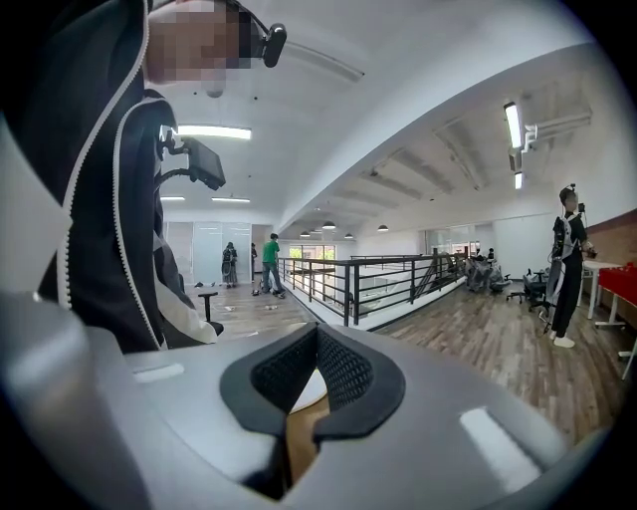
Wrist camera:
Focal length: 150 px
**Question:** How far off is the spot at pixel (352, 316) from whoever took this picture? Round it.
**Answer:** The spot at pixel (352, 316) lies at roughly 7 feet from the camera.

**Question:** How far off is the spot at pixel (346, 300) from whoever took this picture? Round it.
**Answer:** The spot at pixel (346, 300) lies at roughly 6 feet from the camera.

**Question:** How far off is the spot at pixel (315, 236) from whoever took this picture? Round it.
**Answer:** The spot at pixel (315, 236) lies at roughly 22 feet from the camera.

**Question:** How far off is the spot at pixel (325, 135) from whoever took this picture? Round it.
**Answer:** The spot at pixel (325, 135) lies at roughly 7 feet from the camera.

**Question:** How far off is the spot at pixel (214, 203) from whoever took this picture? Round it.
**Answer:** The spot at pixel (214, 203) lies at roughly 16 feet from the camera.

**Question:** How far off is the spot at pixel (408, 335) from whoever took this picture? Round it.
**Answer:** The spot at pixel (408, 335) lies at roughly 5 feet from the camera.

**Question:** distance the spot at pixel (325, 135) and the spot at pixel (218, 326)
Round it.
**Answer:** The segment joining the spot at pixel (325, 135) and the spot at pixel (218, 326) has a length of 10 feet.

